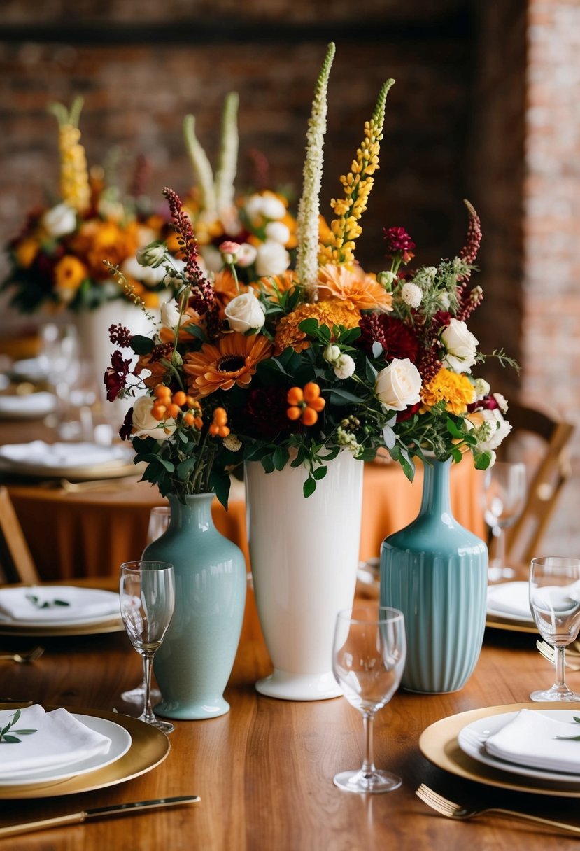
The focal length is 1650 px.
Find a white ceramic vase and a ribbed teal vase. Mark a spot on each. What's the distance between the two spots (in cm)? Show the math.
White ceramic vase: pixel (303, 570), depth ≈ 192.2 cm
Ribbed teal vase: pixel (436, 589), depth ≈ 190.9 cm
Gap in the image plane ≈ 15.5 cm
Depth gap = 192.2 - 190.9 = 1.3 cm
Total distance = √(gap in the image plane² + depth gap²) = √(15.5² + 1.3²) = 15.6 cm
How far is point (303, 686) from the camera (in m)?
1.938
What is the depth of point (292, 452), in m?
1.898
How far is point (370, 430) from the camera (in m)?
1.837
